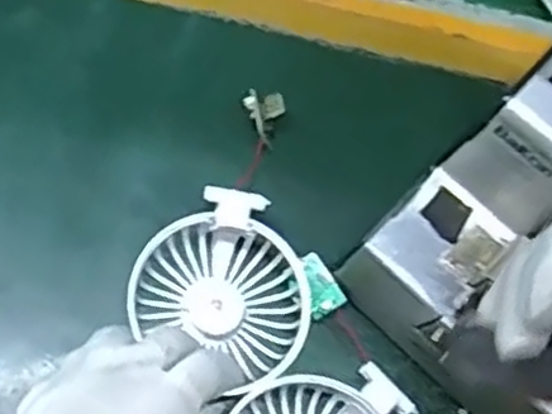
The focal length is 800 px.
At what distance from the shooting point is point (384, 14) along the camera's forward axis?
1.644 ft

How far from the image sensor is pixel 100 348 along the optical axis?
0.37m

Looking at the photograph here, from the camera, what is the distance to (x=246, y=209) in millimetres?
414

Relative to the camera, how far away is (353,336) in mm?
437

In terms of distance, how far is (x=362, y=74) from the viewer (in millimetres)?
487

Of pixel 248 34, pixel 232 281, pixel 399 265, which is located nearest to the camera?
pixel 399 265

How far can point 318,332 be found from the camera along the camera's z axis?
17.22 inches

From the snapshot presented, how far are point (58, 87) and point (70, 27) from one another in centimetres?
4.1

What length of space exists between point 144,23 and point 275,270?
0.559ft

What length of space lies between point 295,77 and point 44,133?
15.0 cm

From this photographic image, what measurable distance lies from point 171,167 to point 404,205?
13.8 centimetres

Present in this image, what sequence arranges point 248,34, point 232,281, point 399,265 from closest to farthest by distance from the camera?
point 399,265 < point 232,281 < point 248,34

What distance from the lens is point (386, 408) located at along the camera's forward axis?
1.317 ft

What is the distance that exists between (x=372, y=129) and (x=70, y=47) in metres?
0.18

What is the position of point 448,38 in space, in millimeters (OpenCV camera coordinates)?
(102, -102, 499)

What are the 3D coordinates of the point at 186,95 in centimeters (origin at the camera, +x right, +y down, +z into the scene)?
(-5.3, -6.5, 46.5)

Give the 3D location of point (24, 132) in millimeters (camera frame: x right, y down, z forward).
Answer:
(-145, -43, 447)

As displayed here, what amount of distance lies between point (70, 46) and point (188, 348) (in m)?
0.21

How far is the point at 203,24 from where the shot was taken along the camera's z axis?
48.0cm

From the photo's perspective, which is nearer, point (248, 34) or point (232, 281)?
point (232, 281)

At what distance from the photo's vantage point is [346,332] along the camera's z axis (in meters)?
0.44
